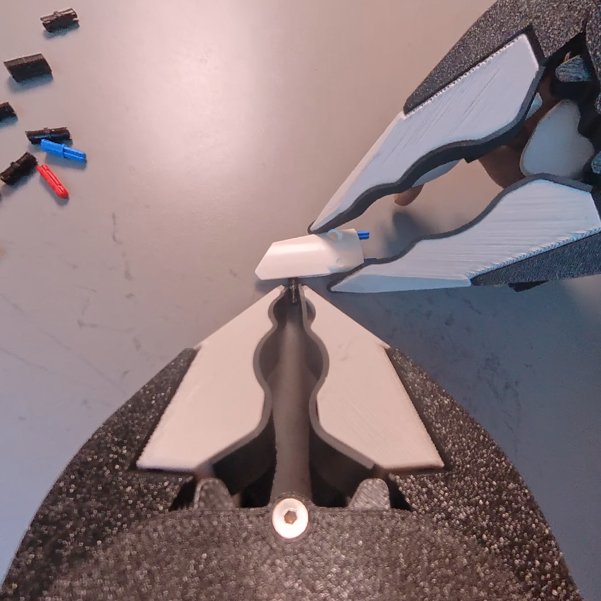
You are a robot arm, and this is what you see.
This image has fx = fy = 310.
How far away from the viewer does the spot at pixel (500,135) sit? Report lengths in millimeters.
115 millimeters
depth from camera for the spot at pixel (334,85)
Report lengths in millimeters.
207 millimeters
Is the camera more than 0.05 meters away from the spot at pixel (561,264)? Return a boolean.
true
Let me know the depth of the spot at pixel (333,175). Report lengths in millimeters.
187 millimeters
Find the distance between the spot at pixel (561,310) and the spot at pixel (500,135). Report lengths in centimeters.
15.7 centimeters
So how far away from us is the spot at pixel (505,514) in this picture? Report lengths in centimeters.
5.4 centimeters
